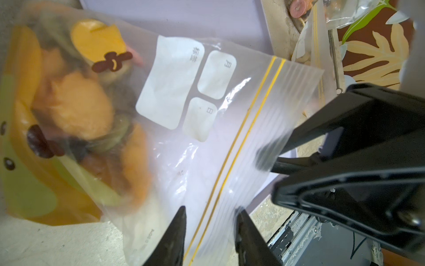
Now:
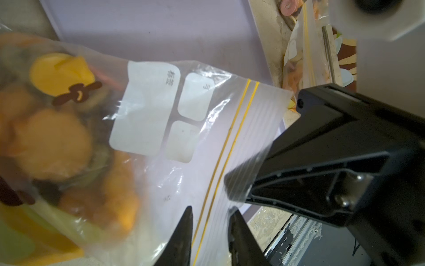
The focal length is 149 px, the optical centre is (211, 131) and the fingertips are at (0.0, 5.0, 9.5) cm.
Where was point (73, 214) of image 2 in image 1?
[94, 174]
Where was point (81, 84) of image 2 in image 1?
[114, 53]
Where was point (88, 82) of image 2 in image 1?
[120, 52]
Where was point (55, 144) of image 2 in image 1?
[86, 105]
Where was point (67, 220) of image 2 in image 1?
[89, 178]
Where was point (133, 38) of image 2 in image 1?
[152, 23]
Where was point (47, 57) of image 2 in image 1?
[84, 21]
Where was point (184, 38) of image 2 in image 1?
[199, 29]
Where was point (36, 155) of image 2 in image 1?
[69, 110]
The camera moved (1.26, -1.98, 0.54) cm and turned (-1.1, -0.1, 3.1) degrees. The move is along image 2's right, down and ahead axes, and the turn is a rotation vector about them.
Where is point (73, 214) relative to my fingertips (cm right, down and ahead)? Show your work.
Same point in image 1: (94, 174)
Lens distortion: small
Corrected for the turn = (94, 174) rotated by (1.1, 0.1, -3.1) degrees = (97, 177)
Parallax in y = 177 - 214 = -37 px
Pixels from centre = 177 - 131 = 46 px
Depth = (focal length * move down - pixels from centre * move ahead) / parallax = (149 * (-1.98) - 46 * 0.54) / (-37) = (-295.02 - 24.84) / (-37) = -319.86 / (-37) = 8.6 cm
Right of the camera ~ -8.0 cm
Down from the camera ~ 4.5 cm
Offset = (right, down, depth) - fingertips = (-8.0, 4.5, 8.6) - (0.0, 5.0, 9.5) = (-8.0, -0.5, -0.9) cm
If I closed now, would that point be between the fingertips? no
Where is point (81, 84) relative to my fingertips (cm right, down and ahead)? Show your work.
Same point in image 1: (114, 53)
Lens distortion: small, but non-square pixels can throw off triangulation
Depth ~ 9.0 cm
Right of the camera ~ -7.8 cm
Down from the camera ~ -2.6 cm
Offset = (right, down, depth) - fingertips = (-7.8, -2.6, 9.0) - (0.0, 5.0, 9.5) = (-7.8, -7.6, -0.5) cm
If I closed now, would that point be between the fingertips? no
